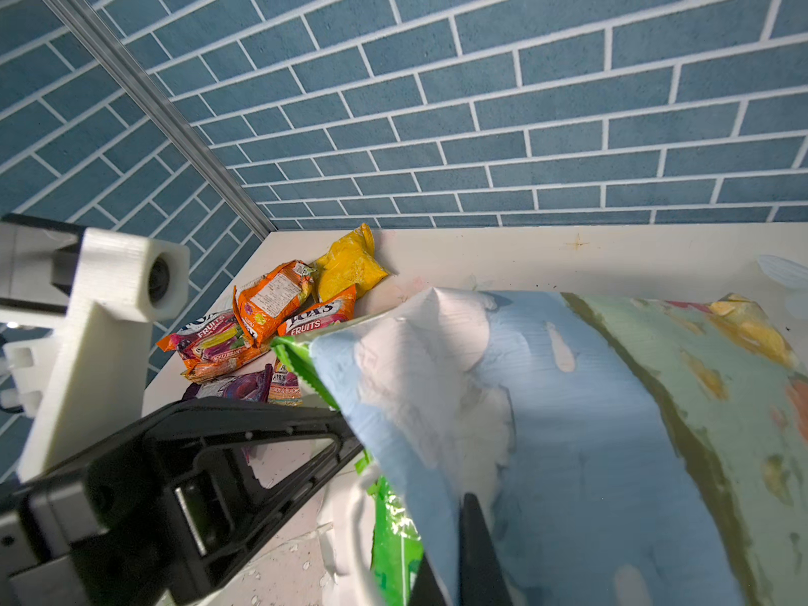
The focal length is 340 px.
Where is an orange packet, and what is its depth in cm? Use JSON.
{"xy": [269, 299], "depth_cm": 50.6}
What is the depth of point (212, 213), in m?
0.68
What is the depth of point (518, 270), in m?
0.47
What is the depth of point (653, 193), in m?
0.43
